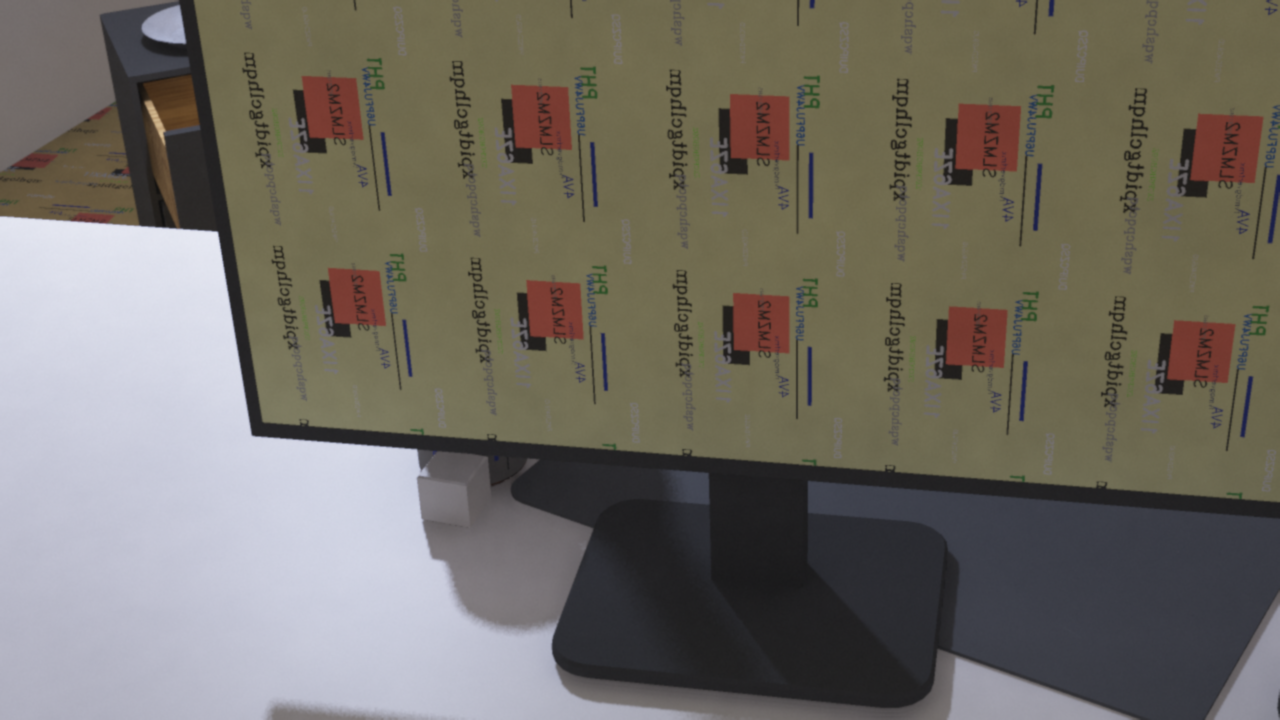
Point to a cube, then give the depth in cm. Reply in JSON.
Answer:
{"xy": [454, 488], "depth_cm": 122.4}

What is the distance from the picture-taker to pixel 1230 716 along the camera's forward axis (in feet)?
3.467

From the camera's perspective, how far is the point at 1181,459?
1043 millimetres

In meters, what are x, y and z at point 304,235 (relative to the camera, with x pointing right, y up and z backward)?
(-0.188, 0.070, -1.082)

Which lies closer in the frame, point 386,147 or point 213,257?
point 386,147

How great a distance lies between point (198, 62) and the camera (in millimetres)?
1040

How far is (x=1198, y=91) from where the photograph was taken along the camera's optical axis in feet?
3.076

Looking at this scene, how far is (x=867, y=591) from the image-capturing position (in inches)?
45.06

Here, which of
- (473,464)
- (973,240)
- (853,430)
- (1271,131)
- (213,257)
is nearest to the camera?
(1271,131)

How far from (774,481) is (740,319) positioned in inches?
4.46

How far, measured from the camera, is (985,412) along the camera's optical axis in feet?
3.452

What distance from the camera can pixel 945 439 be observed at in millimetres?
1066

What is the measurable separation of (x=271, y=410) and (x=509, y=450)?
146 millimetres

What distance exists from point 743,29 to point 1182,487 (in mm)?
348

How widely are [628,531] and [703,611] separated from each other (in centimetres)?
9.4

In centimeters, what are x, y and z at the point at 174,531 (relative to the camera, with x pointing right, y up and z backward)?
(-30.1, -11.1, -124.8)

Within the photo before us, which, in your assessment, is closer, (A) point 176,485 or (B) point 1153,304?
(B) point 1153,304

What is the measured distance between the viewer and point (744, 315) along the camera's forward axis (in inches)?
41.40
